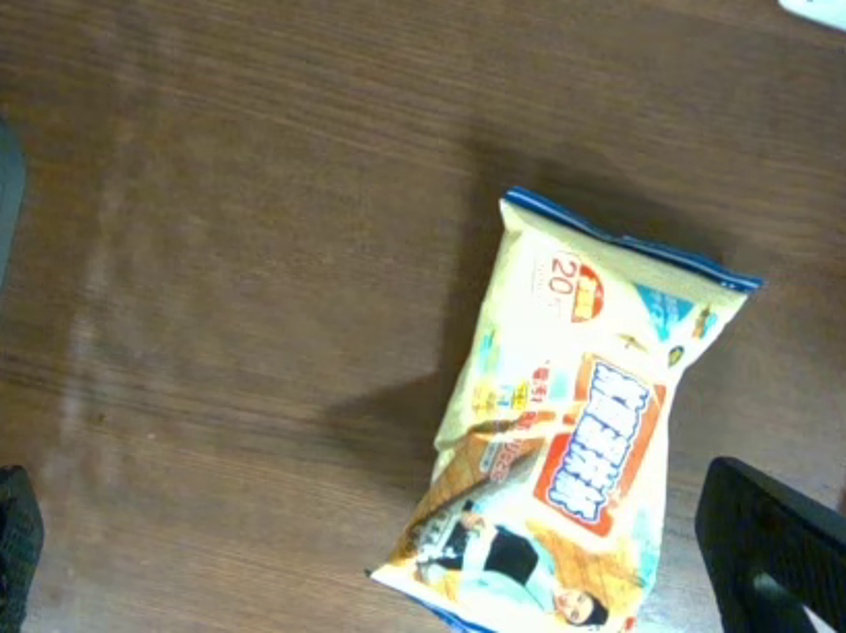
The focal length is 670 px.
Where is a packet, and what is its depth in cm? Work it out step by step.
Position in the image: (526, 549)
Endpoints: (454, 395), (664, 471)
Apparent size = sqrt((664 - 454)^2 + (471 - 395)^2) = 223 px
Real size: about 10.6 cm
Depth = focal length * real size / apparent size = 670 * 10.6 / 223 = 31.8 cm
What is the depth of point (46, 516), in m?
0.37
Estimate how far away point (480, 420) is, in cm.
33.8
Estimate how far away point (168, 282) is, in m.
0.36
